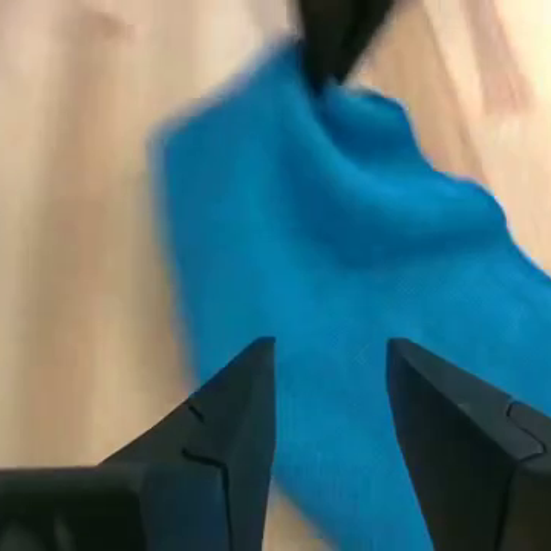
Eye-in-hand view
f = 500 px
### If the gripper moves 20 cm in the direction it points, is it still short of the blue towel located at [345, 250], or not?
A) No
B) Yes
A

